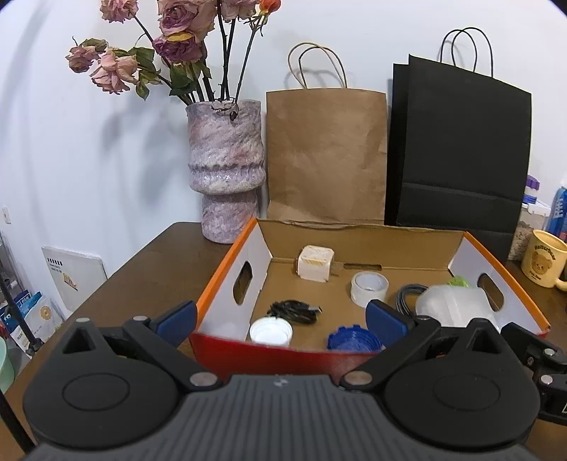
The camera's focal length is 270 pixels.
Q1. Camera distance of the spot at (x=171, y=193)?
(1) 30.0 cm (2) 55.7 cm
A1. (2)

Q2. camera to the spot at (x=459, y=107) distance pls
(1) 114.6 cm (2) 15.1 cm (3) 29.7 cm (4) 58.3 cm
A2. (3)

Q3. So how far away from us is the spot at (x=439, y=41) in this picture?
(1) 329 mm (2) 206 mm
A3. (1)

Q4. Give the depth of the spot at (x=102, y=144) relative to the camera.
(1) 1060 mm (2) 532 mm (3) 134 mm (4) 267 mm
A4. (2)

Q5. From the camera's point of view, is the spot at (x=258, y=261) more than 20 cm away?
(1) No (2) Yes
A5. (2)

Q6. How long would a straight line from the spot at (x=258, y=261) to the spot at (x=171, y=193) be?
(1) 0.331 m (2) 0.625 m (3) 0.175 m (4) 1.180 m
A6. (1)

